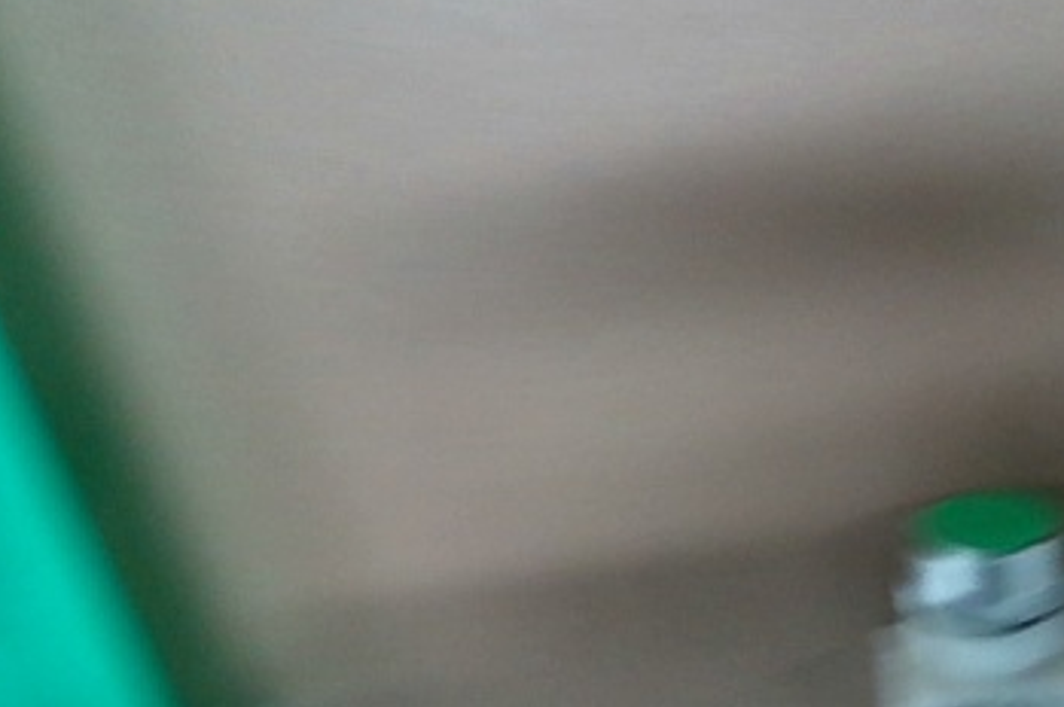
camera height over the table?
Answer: 8.6 inches
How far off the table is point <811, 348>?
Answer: 0.0 inches
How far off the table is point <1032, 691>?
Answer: 0.9 inches
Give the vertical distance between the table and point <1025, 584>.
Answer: 0.8 inches
